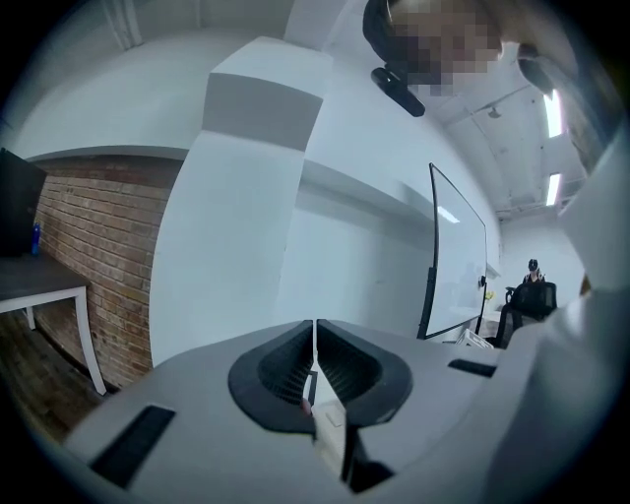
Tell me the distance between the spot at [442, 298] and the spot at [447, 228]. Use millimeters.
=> 360
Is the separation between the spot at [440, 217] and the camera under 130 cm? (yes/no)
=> Yes
